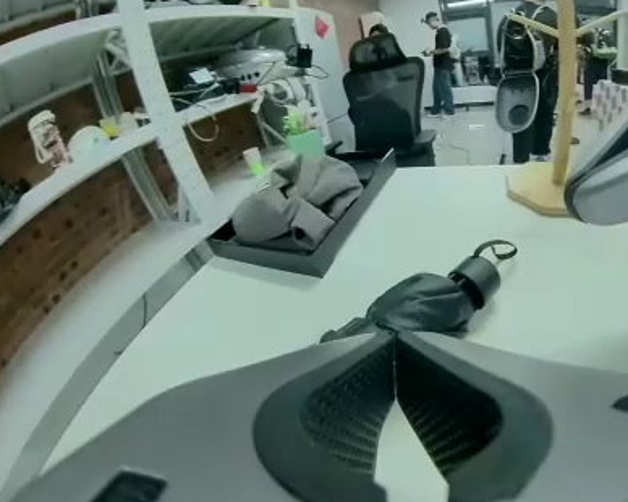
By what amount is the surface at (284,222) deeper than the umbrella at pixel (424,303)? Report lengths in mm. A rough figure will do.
Approximately 159 mm
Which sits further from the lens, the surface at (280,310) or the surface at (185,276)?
The surface at (185,276)
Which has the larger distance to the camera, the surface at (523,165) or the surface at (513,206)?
The surface at (523,165)
